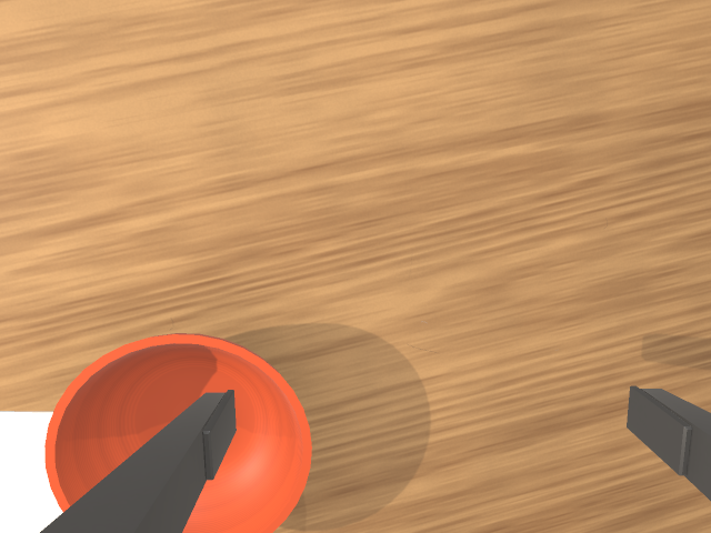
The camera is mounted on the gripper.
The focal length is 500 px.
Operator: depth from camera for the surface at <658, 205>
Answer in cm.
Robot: about 20.4 cm
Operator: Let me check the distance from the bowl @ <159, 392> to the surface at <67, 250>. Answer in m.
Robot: about 0.061 m
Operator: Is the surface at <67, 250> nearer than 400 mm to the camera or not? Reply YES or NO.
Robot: YES
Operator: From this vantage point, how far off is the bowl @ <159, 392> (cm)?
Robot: about 18.7 cm
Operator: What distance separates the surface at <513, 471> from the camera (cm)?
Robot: about 21.9 cm
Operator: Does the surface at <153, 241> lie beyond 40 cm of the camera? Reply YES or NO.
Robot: NO
